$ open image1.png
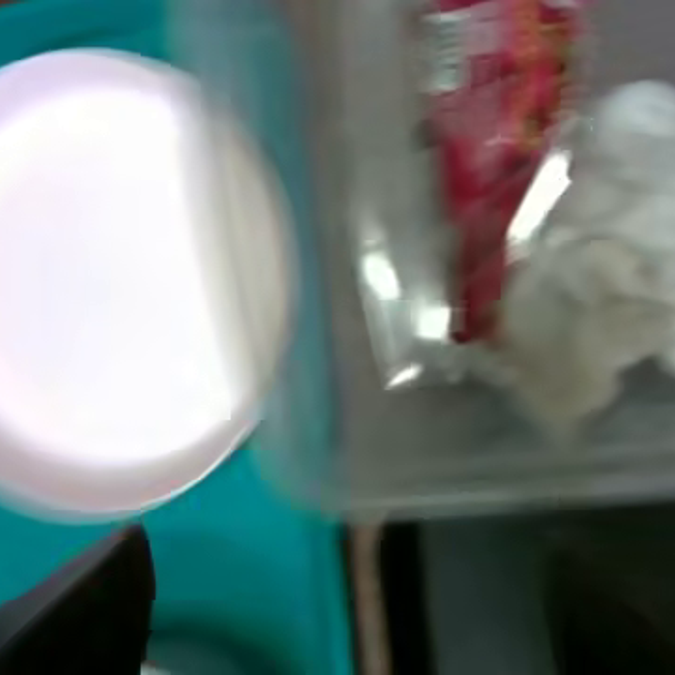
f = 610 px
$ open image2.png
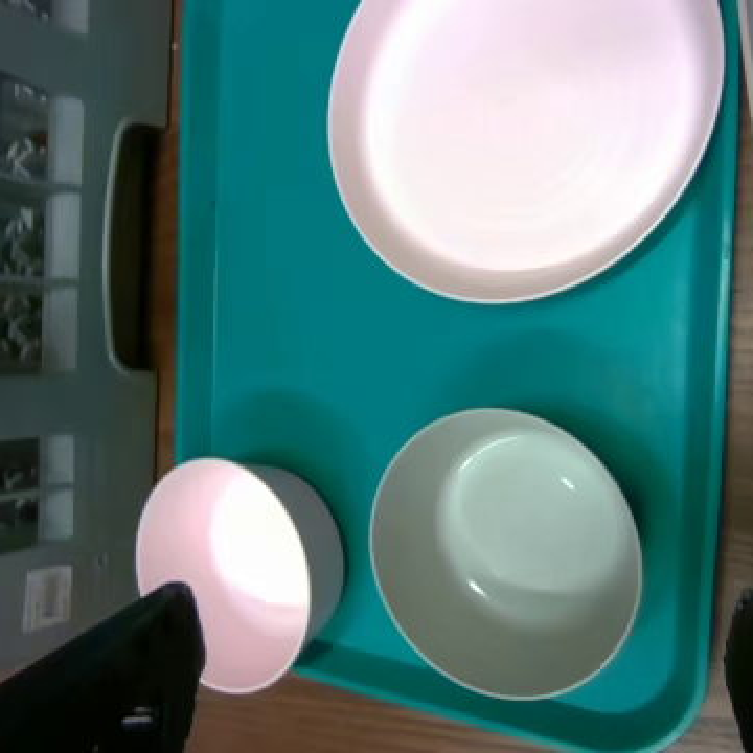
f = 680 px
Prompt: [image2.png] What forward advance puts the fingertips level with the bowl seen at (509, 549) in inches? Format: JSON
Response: {"answer_in": 7.3}

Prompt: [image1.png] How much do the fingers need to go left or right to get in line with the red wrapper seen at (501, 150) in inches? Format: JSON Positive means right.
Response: {"right_in": 1.8}

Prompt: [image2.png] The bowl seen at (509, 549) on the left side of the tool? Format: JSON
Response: {"answer": false}

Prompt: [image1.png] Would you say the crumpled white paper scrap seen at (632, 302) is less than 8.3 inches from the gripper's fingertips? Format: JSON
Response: {"answer": true}

